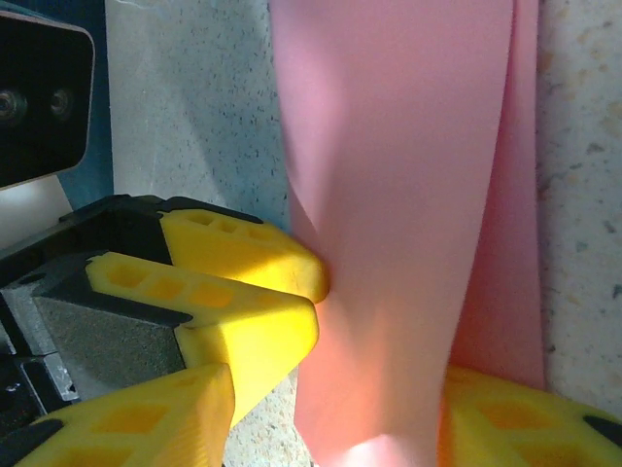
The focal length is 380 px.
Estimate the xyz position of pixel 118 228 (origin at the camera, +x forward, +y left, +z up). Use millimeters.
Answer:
(141, 73, 3)

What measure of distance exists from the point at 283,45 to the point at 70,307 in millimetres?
120

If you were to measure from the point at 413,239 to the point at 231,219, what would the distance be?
0.246 ft

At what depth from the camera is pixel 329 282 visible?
13.4cm

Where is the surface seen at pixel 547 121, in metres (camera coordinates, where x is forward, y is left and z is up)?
(0.074, -0.046, 0.023)

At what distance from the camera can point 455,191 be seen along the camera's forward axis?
0.297 feet

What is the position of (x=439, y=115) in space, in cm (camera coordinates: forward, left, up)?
(9.3, -3.1, 3.0)

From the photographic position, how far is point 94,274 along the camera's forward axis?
9.9 cm

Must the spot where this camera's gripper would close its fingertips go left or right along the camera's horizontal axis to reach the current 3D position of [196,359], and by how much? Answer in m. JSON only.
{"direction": "left", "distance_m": 0.028}

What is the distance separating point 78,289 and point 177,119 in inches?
8.69

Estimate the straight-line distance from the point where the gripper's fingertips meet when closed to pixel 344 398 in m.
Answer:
0.045

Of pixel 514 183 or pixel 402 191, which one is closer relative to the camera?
pixel 514 183

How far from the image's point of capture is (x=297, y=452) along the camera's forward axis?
0.164m

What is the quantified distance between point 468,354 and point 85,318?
0.299 ft

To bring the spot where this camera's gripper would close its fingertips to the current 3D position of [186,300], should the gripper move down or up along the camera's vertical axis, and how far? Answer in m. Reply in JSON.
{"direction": "up", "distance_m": 0.018}

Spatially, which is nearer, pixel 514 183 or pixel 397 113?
pixel 514 183

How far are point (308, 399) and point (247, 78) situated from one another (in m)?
0.147

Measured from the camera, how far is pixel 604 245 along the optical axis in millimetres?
67

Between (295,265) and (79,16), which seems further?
(79,16)

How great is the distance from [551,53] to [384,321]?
0.251 feet

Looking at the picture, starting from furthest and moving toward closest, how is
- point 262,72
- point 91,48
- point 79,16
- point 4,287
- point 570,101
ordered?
point 79,16, point 262,72, point 91,48, point 4,287, point 570,101

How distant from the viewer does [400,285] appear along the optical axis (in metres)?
0.106

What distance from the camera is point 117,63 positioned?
50.7 centimetres

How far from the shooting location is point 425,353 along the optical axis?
100 millimetres

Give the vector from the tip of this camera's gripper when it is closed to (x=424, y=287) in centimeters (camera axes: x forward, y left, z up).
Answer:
(0.7, -2.8, 2.1)

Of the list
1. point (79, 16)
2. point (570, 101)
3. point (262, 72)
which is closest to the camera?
point (570, 101)

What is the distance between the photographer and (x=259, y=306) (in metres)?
0.100
